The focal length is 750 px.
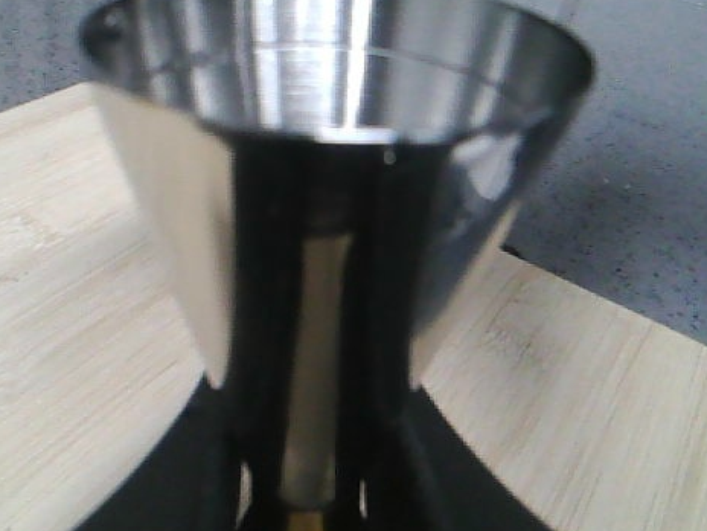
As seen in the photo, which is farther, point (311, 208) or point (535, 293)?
point (535, 293)

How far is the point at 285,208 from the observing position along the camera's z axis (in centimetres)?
6.2

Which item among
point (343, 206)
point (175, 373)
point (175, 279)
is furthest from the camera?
point (175, 373)

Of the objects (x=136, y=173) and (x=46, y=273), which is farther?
(x=46, y=273)

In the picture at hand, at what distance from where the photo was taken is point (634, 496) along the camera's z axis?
0.664ft

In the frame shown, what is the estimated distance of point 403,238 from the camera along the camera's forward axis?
66 mm

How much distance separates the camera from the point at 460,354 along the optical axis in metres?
0.23

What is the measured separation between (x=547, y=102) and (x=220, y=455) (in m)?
0.06

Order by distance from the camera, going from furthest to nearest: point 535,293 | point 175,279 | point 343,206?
1. point 535,293
2. point 175,279
3. point 343,206

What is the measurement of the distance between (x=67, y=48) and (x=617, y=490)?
0.32 metres

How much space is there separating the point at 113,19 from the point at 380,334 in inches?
2.07

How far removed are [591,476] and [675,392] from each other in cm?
4.9

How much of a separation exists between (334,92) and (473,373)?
0.12 metres

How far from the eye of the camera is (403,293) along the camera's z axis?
2.81 inches

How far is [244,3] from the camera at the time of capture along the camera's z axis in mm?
110

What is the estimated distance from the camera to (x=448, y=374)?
22.4 centimetres

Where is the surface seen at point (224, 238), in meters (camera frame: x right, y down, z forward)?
(-0.012, -0.002, 0.068)

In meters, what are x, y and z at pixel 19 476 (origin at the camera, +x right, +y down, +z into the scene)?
(-0.076, 0.048, 0.173)

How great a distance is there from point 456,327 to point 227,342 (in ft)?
0.55

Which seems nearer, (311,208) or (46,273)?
(311,208)

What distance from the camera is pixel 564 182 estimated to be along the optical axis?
347mm

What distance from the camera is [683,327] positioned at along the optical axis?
0.915 ft

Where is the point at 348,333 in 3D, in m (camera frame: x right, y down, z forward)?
(-0.001, 0.006, 0.073)
